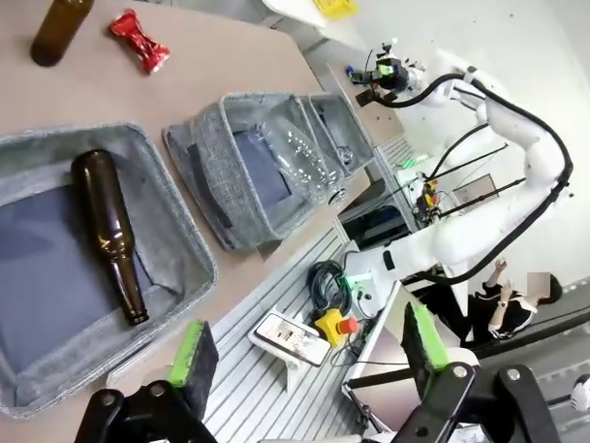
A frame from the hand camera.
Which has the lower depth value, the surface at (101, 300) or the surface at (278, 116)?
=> The surface at (101, 300)
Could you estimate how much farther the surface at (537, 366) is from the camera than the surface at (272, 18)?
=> 112.7 cm
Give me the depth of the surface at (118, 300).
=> 34.6 cm
